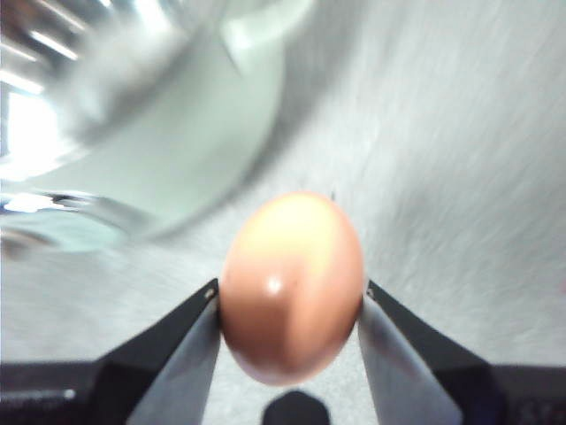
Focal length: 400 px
the depth at pixel (201, 245)? Use meters. No need to be exact. Digits only.
0.29
What is the depth value of the egg at (292, 285)? Use meters. No need to be exact. Digits only.
0.10
Can you tell me whether pixel (257, 265) or pixel (434, 283) is closer to the camera?
pixel (257, 265)
How far away from the viewer does pixel (225, 374) sit? Use meters. No need to be exact. Digits only.
0.26
Please determine how far apart the egg at (292, 285) and pixel (371, 15) are. Use meters. No need to be exact. Digits only.
0.28
What depth does the camera see pixel (371, 15) at? Use meters. No need to be exact. Digits only.
0.31
